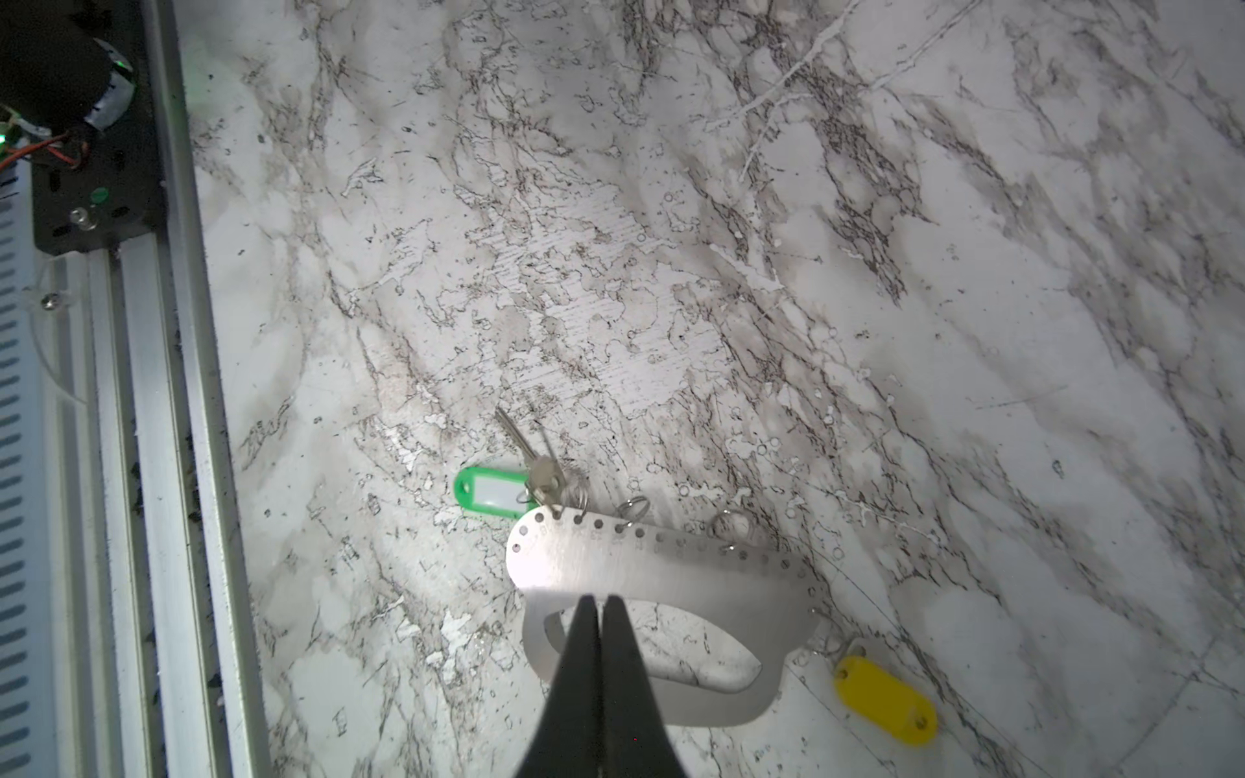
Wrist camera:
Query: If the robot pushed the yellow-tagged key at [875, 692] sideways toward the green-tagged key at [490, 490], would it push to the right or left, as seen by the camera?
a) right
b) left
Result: b) left
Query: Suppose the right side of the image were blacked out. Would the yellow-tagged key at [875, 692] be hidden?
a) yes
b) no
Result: a) yes
